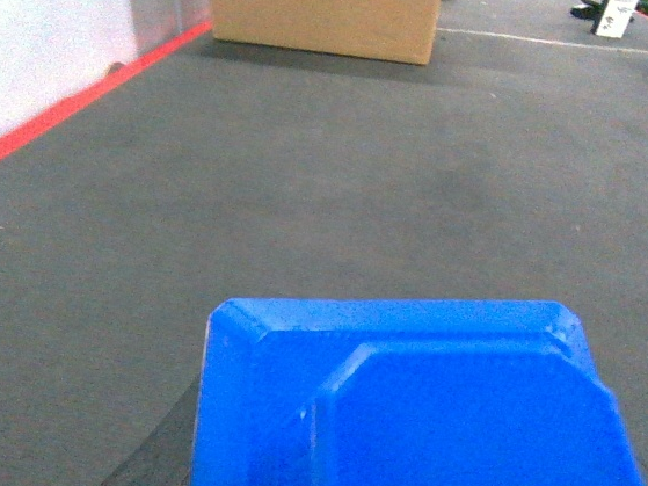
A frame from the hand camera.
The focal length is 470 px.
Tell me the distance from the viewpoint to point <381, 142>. approx. 65 cm
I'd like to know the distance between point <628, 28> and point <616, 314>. approx. 142 cm
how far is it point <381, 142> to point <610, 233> approx. 30 cm
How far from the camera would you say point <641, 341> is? approx. 37 cm
